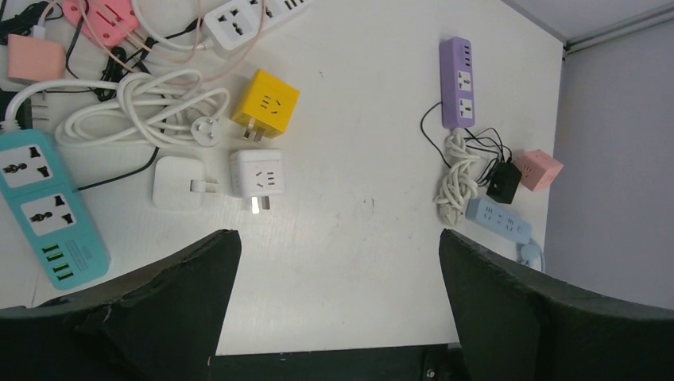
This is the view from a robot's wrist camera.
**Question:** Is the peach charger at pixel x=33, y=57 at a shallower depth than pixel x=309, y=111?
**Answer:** yes

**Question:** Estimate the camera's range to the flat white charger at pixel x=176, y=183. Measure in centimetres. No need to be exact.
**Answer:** roughly 39 centimetres

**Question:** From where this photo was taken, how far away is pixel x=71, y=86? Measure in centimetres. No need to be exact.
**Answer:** roughly 36 centimetres

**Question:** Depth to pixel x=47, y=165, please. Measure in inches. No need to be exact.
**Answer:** roughly 13 inches

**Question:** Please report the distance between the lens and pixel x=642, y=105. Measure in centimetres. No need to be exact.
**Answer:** roughly 62 centimetres

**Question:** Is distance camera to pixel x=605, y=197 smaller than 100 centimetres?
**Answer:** yes

